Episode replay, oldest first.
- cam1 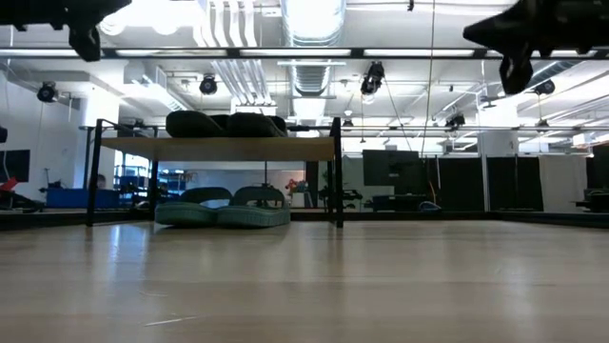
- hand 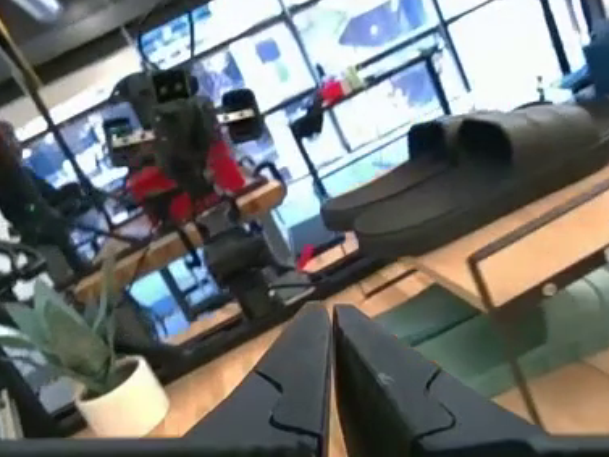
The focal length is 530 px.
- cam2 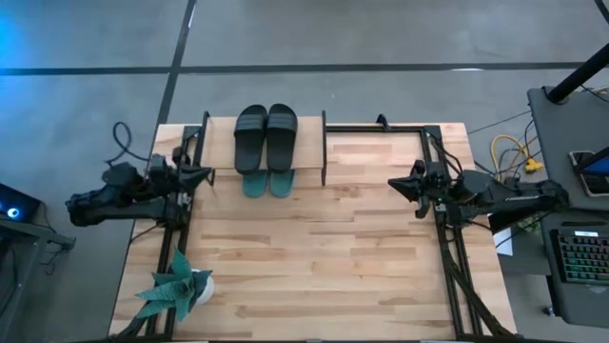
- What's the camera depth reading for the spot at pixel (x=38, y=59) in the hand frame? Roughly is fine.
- 15 feet
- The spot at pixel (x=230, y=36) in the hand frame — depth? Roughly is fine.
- 15 feet
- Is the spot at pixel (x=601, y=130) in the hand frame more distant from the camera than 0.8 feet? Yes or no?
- yes
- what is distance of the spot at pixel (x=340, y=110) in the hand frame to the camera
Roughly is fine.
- 15 feet
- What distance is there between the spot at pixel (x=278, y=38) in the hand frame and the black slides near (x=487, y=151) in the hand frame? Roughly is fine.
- 15 feet
